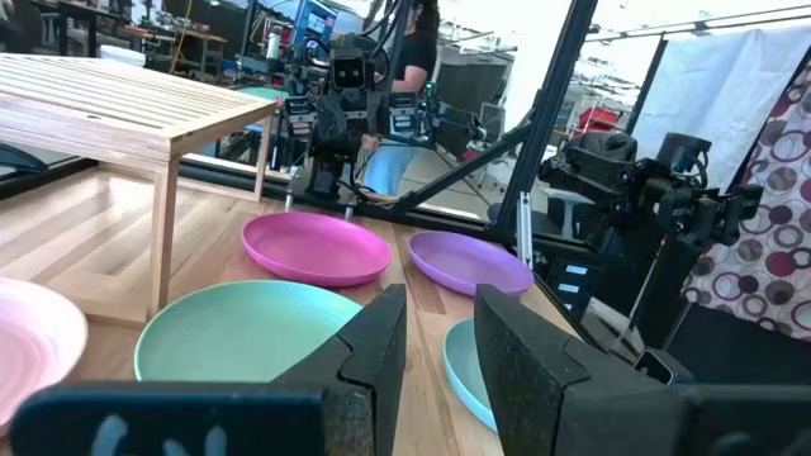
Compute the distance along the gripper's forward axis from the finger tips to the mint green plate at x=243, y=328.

approx. 22.7 centimeters

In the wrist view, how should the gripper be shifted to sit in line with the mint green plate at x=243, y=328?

left: 16.2 centimeters / down: 15.7 centimeters

